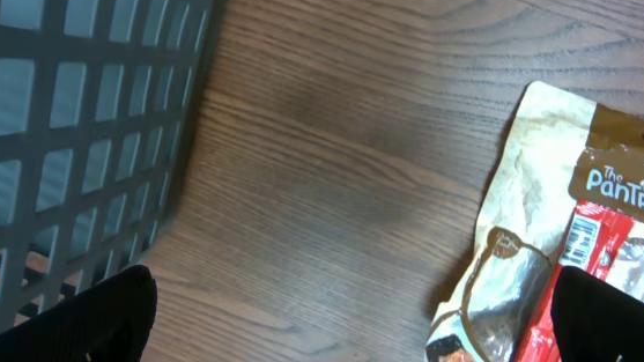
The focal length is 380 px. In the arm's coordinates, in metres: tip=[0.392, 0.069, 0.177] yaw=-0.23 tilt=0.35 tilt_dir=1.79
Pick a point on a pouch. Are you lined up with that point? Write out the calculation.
Pouch: pixel (578, 234)
Spot straight below the gripper: (386, 165)
Offset right in the image ≈ 0.121 m
Offset up in the image ≈ -0.034 m
Image right, in the arm's axes = (cos(yaw), sin(yaw)) = (cos(-0.23), sin(-0.23)) = (0.974, -0.228)
Image up, in the arm's axes = (-sin(yaw), cos(yaw)) = (0.228, 0.974)
Move = offset right × image right + offset up × image up = 0.121 × (0.974, -0.228) + (-0.034) × (0.228, 0.974) = (0.110, -0.061) m
Goal = tip + move = (0.392, 0.069) + (0.110, -0.061) = (0.502, 0.008) m
Distance to move = √(0.110² + (-0.061)²) = 0.126 m
Lined up (within 0.02 m)? 0.126 ≥ 0.02, so no
